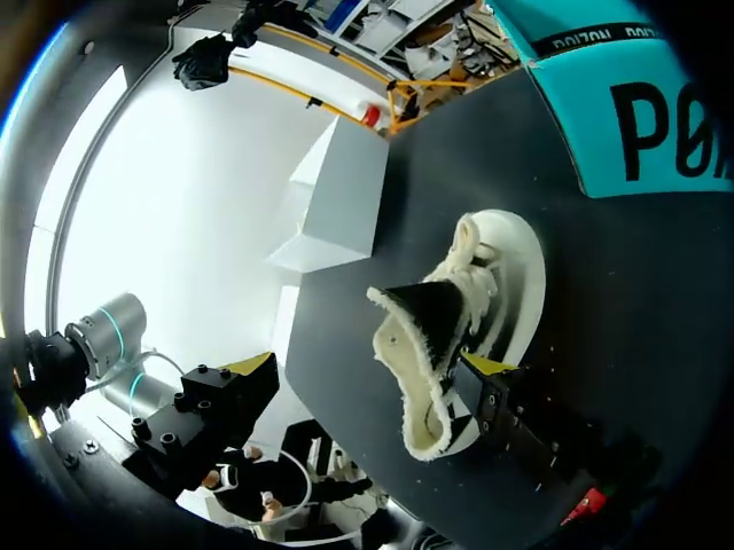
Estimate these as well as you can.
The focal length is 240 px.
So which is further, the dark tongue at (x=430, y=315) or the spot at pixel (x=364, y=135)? The spot at pixel (x=364, y=135) sits farther back.
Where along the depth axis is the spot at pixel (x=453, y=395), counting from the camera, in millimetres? Roughly 156 mm.
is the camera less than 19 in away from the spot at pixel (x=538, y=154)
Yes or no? Yes.
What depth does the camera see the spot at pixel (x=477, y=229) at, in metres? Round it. The depth is 0.18 m.
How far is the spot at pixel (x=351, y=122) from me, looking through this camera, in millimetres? Roughly 458 mm from the viewpoint.
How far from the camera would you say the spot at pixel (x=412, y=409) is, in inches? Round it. That's 9 in.
